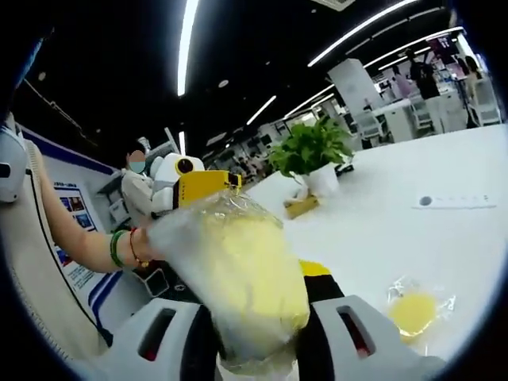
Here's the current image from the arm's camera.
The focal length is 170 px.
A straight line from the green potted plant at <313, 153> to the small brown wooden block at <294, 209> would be 232 mm long.
